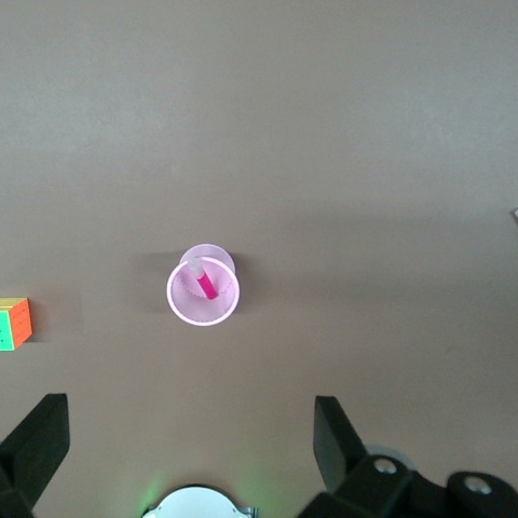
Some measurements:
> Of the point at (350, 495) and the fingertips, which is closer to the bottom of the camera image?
the point at (350, 495)
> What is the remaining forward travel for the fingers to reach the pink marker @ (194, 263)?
343mm
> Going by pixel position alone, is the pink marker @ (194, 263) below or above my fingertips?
above
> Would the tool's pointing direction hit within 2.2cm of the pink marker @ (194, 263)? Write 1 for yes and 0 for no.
0
